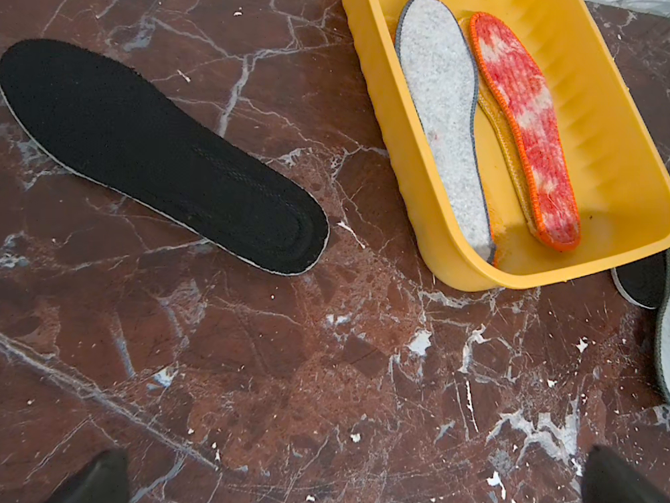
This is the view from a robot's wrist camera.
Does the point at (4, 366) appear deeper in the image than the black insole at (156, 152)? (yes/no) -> no
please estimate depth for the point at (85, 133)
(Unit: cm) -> 29.5 cm
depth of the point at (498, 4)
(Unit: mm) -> 485 mm
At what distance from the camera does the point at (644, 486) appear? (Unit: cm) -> 7.9 cm
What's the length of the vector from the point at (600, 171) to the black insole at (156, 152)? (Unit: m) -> 0.398 m
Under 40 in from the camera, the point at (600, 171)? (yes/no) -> yes
